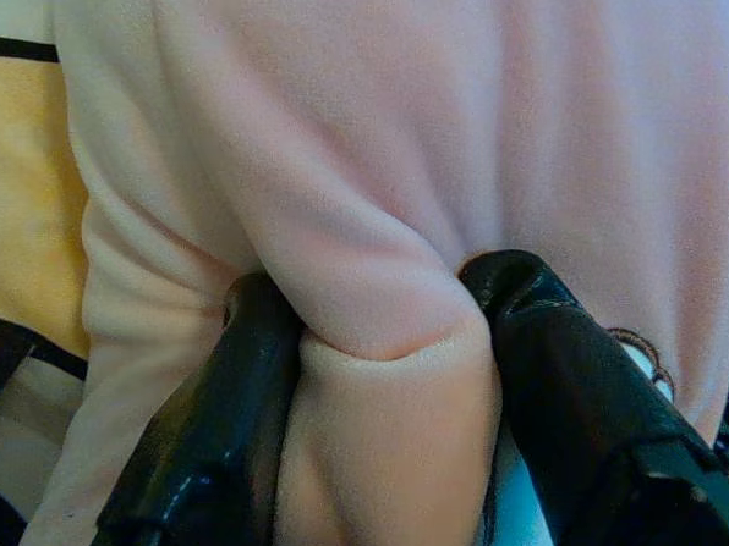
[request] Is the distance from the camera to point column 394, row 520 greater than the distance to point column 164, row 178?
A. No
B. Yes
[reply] A
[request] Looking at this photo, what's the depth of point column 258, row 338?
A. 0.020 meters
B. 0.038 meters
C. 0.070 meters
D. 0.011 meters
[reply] C
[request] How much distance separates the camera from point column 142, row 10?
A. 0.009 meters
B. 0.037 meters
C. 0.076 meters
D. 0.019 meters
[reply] C
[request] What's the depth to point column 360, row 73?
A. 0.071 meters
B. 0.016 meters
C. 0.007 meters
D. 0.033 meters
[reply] A
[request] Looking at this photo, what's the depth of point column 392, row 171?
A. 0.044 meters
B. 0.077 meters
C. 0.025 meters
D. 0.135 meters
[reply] B
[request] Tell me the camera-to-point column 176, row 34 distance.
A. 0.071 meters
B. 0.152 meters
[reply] A
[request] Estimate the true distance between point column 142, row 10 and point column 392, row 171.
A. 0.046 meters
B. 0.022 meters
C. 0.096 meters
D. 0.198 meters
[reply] A
